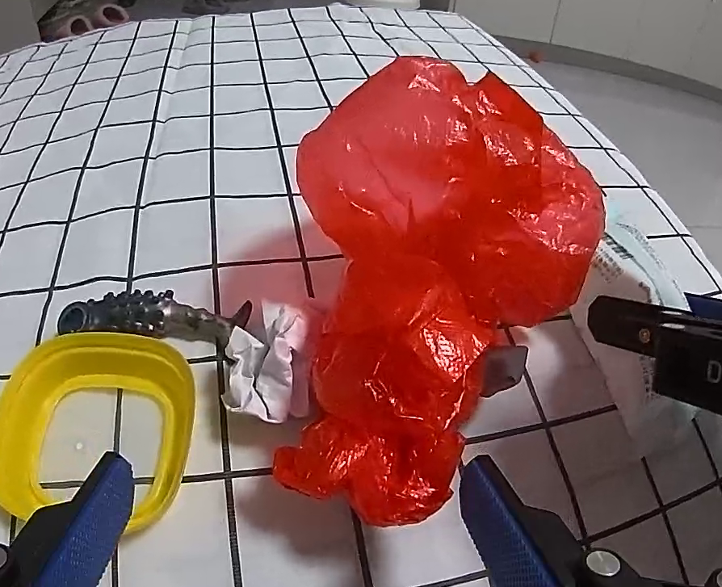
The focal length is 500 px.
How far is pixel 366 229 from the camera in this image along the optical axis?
0.140 meters

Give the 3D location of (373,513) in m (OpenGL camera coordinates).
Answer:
(0.004, -0.055, -0.115)

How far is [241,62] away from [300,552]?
351 mm

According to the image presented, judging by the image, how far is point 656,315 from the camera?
14.8 centimetres

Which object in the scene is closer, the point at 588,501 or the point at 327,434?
the point at 327,434

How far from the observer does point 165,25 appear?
0.416 metres

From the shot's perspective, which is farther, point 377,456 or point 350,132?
point 350,132

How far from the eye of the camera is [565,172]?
5.79 inches

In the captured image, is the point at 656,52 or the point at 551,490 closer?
the point at 551,490

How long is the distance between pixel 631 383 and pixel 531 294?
0.065 m

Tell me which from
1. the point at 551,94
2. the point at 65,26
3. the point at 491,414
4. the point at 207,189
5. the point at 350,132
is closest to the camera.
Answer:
the point at 350,132

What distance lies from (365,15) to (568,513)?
0.476m

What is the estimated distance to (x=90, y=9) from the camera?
1671mm

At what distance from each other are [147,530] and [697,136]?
2.060m

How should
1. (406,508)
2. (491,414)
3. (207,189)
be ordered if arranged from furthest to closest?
(207,189) → (491,414) → (406,508)

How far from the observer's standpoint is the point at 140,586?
11.7 cm

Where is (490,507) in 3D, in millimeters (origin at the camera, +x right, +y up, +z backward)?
(29, -44, -96)

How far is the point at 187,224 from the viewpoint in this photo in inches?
8.71

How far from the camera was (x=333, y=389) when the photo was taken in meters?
0.124

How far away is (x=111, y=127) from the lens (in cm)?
27.9

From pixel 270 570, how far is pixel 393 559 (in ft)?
0.123

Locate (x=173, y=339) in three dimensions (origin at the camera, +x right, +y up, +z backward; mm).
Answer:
(-71, -17, -178)

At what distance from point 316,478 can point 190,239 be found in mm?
137
